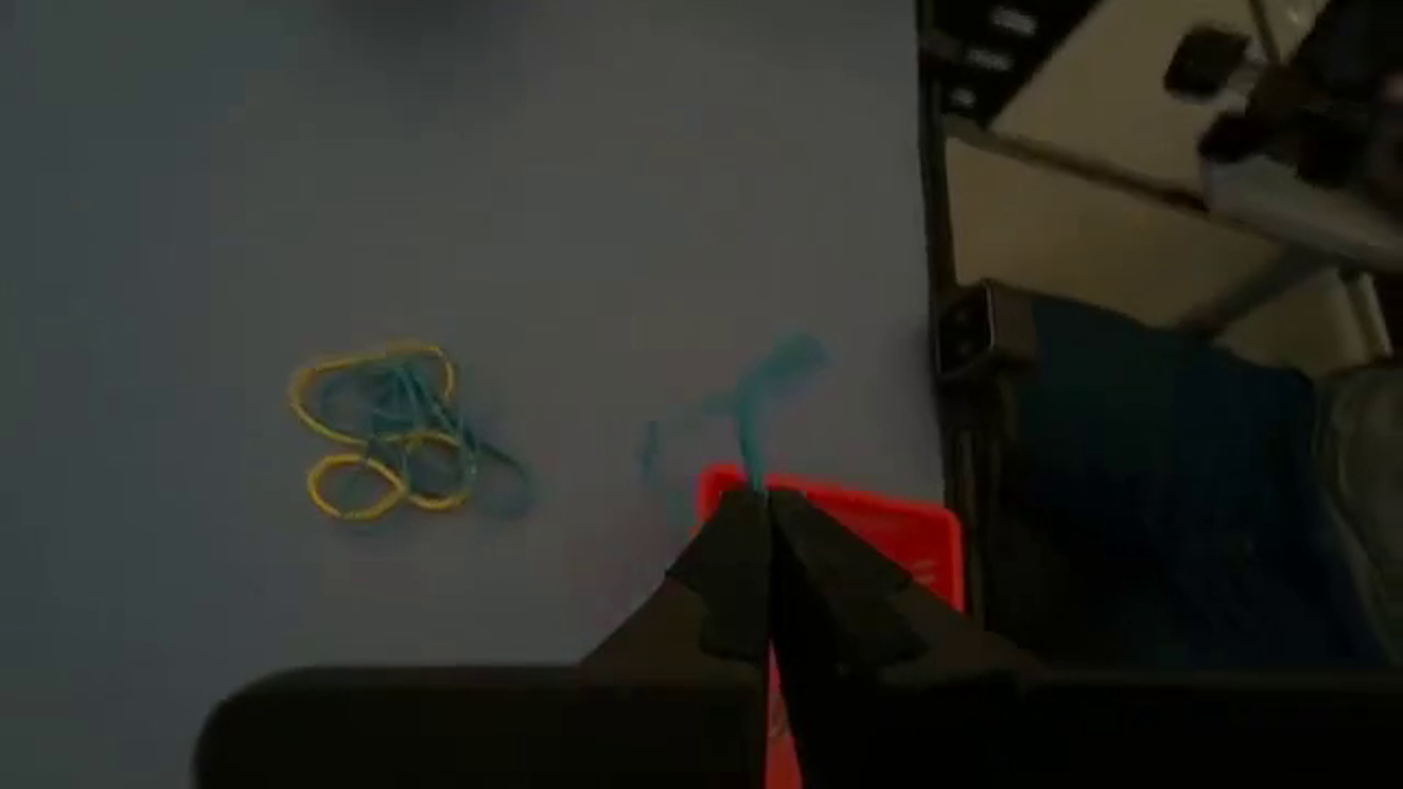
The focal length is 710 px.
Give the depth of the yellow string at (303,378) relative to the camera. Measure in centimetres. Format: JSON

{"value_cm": 30}

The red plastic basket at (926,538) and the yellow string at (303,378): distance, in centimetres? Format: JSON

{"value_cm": 27}

